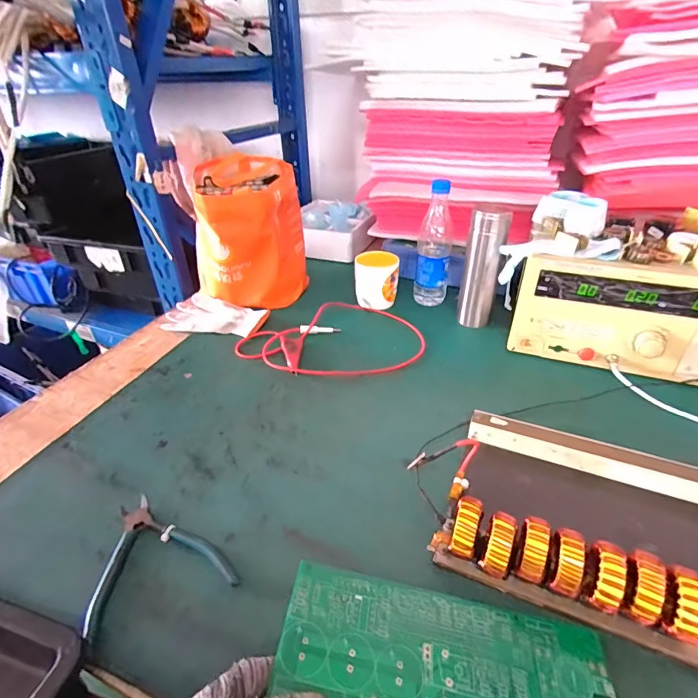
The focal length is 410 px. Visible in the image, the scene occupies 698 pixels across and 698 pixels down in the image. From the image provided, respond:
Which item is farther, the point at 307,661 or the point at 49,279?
the point at 49,279

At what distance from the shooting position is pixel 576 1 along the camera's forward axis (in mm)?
659

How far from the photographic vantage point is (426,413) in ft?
1.873

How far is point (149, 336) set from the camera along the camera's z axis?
0.726 meters

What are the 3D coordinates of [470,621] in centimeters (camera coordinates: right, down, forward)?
(10.0, 22.3, 33.9)

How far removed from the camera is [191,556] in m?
0.403

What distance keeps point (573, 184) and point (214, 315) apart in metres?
0.832

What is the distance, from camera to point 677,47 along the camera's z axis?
0.609 metres

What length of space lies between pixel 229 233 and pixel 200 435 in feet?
1.135

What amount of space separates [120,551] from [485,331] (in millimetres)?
619

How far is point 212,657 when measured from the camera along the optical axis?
1.144 feet

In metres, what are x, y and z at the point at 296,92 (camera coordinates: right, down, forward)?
(-0.140, -0.683, 1.102)

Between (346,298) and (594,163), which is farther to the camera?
(346,298)

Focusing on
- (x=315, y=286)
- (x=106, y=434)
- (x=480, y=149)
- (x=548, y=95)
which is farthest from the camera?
(x=315, y=286)

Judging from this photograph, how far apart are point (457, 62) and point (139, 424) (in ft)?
2.804

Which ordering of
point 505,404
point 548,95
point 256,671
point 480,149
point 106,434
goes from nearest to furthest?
point 256,671
point 106,434
point 505,404
point 548,95
point 480,149

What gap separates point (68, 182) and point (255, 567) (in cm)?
108.9

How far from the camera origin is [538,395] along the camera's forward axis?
0.605m

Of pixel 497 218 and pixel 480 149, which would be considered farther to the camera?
pixel 480 149

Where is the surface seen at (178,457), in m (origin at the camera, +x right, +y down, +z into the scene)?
(-0.207, 0.131, 0.503)

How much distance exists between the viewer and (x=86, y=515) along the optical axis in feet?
1.422

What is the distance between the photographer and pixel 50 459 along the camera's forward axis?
19.67 inches

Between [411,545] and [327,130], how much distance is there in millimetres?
1097
